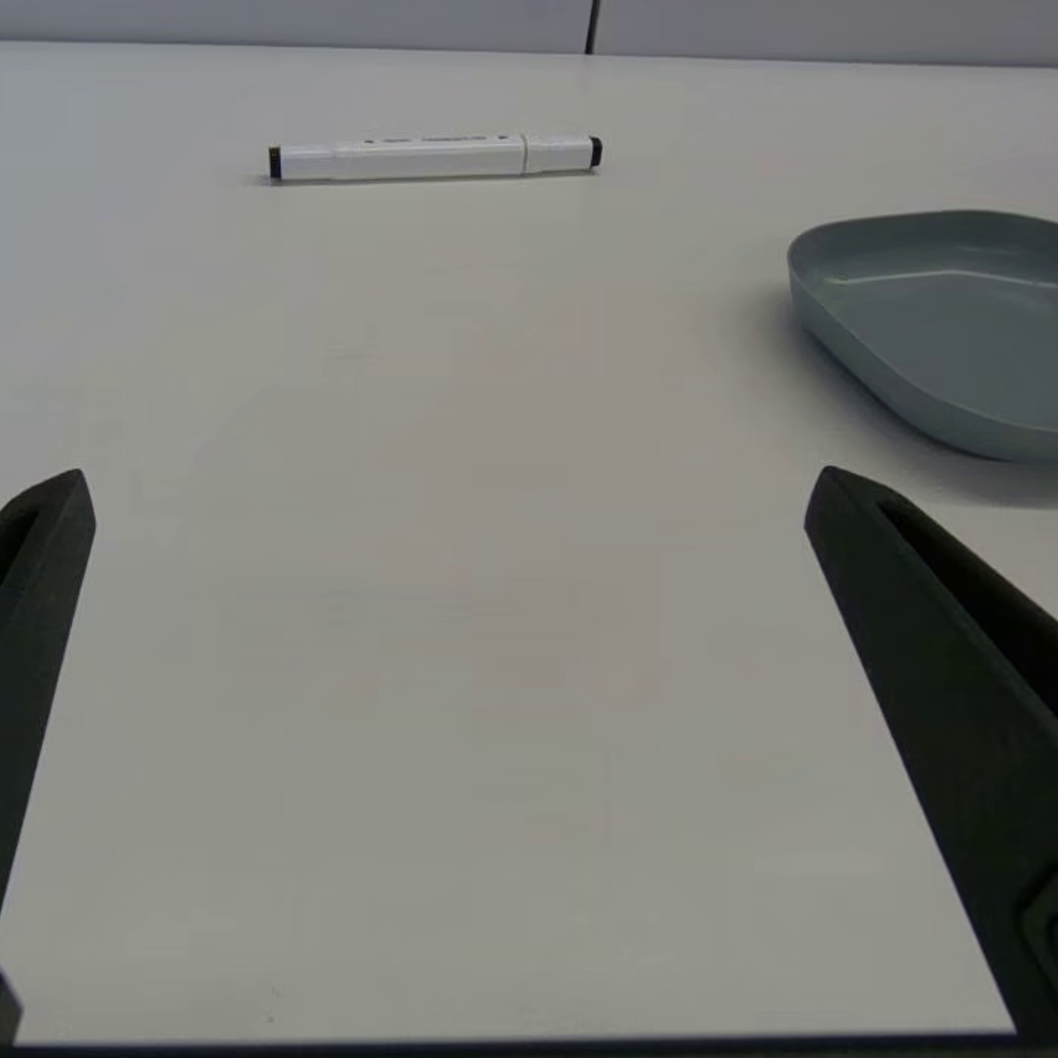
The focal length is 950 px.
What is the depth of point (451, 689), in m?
0.22
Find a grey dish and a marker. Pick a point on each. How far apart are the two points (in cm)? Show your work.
Grey dish: at (1014, 332), depth ≈ 33.2 cm
Marker: at (426, 156), depth ≈ 42.5 cm
Difference in the image plane ≈ 22.7 cm
Depth difference = 42.5 − 33.2 = 9.3 cm
Total distance = √(difference in the image plane² + depth difference²) = √(22.7² + 9.3²) = 24.5 cm
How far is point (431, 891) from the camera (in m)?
0.18
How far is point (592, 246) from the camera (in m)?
0.39
